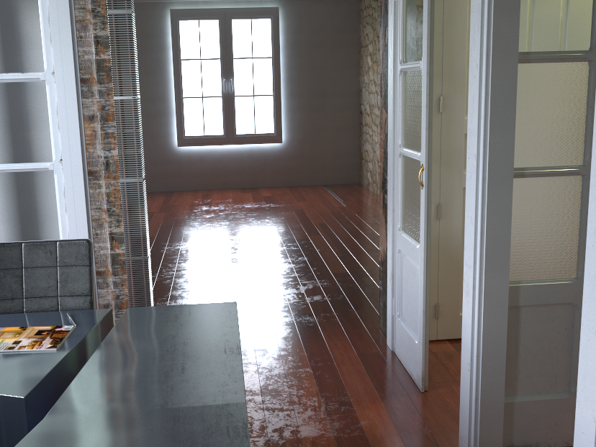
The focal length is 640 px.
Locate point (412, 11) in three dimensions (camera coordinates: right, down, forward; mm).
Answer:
(556, -1030, 3089)

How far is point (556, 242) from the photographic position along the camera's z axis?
2559 mm

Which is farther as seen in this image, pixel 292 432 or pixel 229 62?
pixel 229 62

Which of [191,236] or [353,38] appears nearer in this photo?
[191,236]

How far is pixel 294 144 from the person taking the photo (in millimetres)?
9776

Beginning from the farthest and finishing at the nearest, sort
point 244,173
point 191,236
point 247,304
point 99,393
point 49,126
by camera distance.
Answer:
point 244,173 > point 191,236 > point 247,304 > point 49,126 > point 99,393

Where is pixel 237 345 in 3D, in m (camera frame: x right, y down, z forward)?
(-0.20, 0.41, 2.15)

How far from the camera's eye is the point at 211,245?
629 centimetres

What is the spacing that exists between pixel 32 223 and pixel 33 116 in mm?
583

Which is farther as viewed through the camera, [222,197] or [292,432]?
[222,197]

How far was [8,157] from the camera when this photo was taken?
3.37 metres

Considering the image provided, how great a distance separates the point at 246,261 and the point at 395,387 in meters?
2.61

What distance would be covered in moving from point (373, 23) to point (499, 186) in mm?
6910

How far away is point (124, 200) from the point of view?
122 inches

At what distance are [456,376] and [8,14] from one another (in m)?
3.00

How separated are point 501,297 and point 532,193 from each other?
16.6 inches

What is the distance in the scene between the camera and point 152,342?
2189mm

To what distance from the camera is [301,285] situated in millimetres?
4961

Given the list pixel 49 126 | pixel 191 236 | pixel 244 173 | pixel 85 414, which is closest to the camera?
pixel 85 414

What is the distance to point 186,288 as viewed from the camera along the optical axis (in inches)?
194

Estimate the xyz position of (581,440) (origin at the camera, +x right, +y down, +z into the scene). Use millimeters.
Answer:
(763, 586, 1769)

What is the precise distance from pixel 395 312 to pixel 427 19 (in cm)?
161

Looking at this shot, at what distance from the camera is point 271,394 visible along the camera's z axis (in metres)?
3.22
